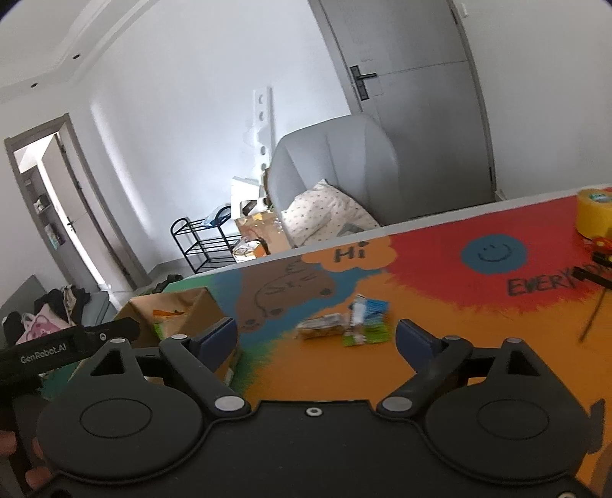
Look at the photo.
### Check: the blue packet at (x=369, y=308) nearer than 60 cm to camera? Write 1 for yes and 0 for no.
1

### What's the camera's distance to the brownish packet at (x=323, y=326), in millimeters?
about 306 mm

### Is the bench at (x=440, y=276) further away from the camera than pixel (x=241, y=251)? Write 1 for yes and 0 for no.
0

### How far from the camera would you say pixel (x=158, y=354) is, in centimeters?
about 8.0 cm

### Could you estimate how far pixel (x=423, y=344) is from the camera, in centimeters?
about 10.0 cm

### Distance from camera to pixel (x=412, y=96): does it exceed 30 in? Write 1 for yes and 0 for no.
1

